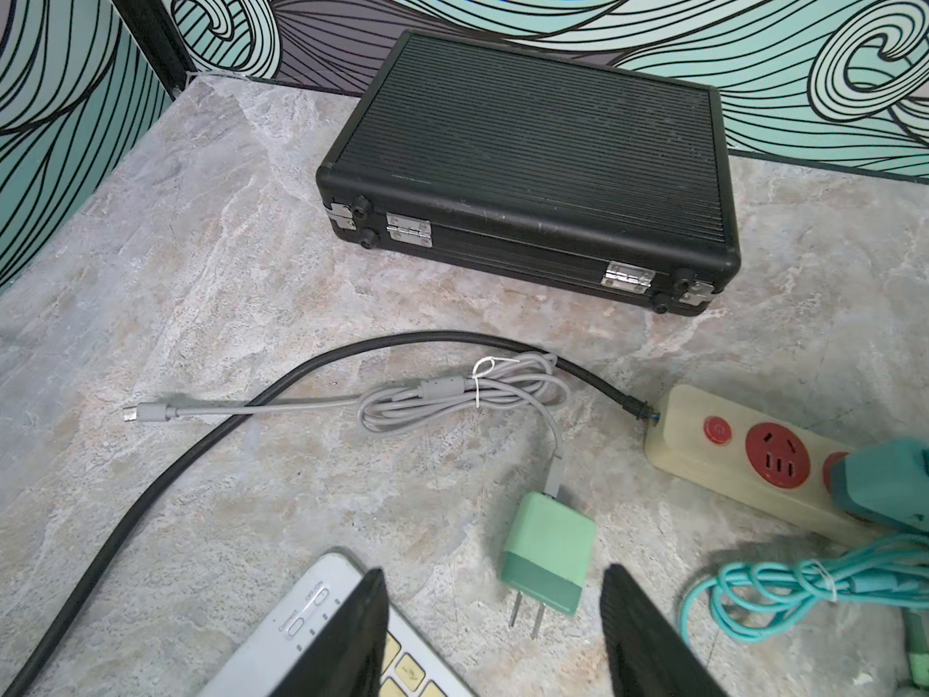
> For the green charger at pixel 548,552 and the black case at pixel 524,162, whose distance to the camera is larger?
The black case.
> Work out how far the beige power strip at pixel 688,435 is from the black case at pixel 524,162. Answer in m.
0.210 m.
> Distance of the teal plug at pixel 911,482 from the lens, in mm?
182 mm.
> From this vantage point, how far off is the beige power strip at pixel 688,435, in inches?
9.3 in.
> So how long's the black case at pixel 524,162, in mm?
297 mm.
